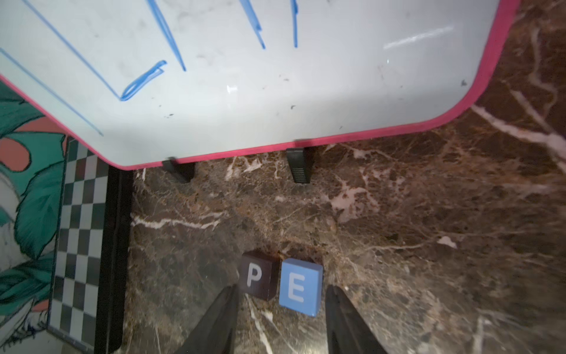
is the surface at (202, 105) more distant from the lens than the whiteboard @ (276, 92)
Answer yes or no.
Yes

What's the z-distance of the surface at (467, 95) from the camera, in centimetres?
Approximately 10.0 centimetres

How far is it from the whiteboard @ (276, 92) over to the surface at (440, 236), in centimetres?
Approximately 13.3 centimetres

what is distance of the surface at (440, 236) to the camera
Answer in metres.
Approximately 0.125 metres

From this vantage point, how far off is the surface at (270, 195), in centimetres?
Approximately 18.1 centimetres

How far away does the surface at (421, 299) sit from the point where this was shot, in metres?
Approximately 0.126 metres

